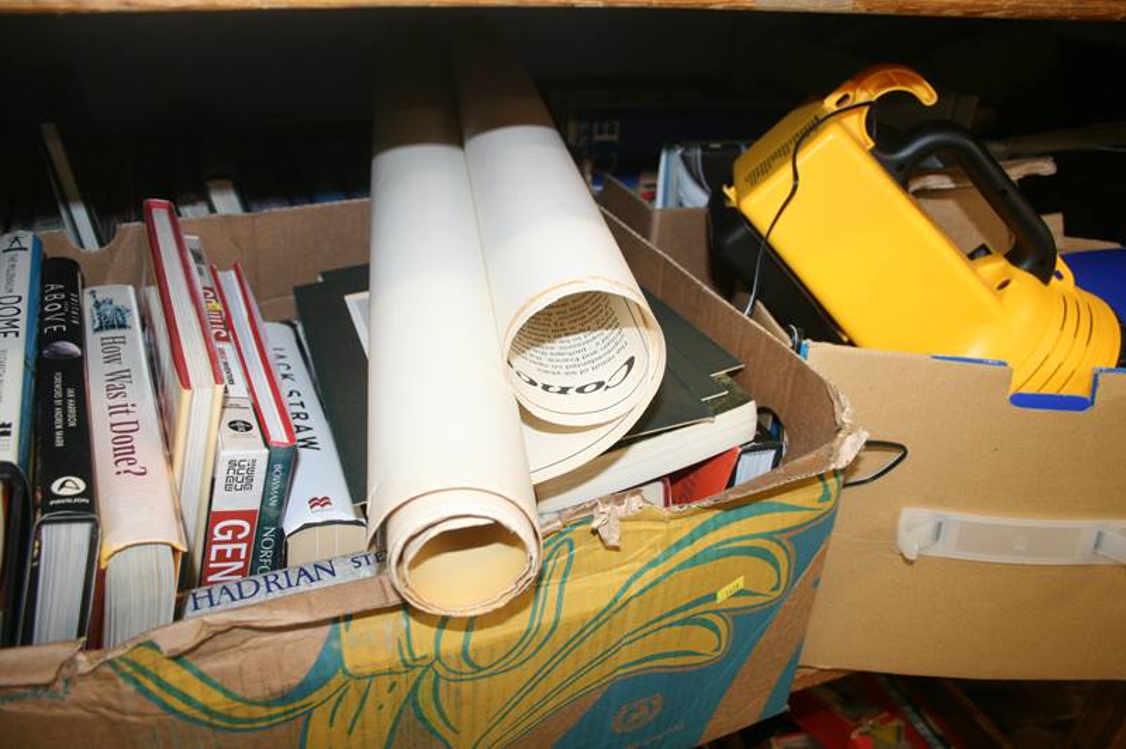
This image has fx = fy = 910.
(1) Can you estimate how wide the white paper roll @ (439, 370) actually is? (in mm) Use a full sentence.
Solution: The physical width of the white paper roll @ (439, 370) comes out to 77 mm.
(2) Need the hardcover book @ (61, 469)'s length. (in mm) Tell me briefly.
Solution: Physically, the hardcover book @ (61, 469) is about 220 mm in length.
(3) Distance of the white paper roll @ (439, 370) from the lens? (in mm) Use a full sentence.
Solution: The white paper roll @ (439, 370) has a depth from the camera of 525 mm.
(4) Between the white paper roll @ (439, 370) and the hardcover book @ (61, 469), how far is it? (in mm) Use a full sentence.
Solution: A string stretched from the hardcover book @ (61, 469) to the white paper roll @ (439, 370) would measure 232 mm.
